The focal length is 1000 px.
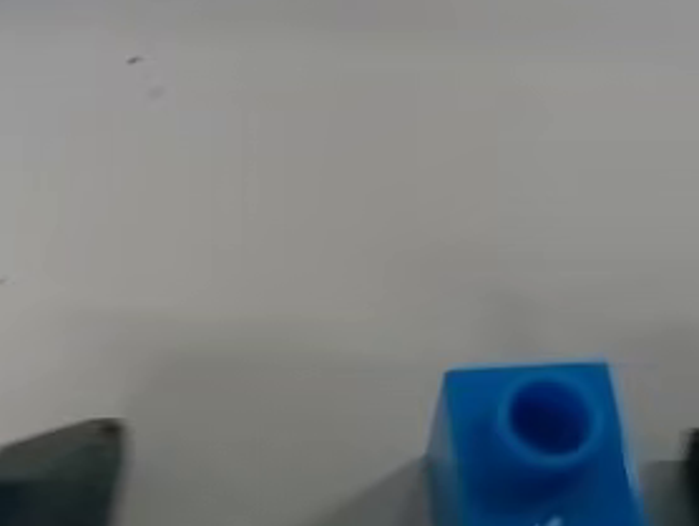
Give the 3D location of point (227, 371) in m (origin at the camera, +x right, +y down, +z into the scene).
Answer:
(-0.015, 0.013, 0.117)

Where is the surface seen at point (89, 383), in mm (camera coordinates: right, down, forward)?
(-31, 14, 116)

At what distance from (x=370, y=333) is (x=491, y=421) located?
1.20 inches

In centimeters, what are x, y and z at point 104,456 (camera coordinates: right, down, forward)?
(-2.5, 2.0, 9.9)

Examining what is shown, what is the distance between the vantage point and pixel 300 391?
4.52 inches

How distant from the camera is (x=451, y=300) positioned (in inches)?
4.78

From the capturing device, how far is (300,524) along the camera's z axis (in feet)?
0.345

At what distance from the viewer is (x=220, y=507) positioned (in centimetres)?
10.6

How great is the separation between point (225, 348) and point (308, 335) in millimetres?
10

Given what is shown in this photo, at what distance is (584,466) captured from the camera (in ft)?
0.290

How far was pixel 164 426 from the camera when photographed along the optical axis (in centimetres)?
11.3

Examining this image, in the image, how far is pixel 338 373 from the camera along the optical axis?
0.116 meters

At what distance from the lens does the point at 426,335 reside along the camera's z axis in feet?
0.390

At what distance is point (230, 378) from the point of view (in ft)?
0.381
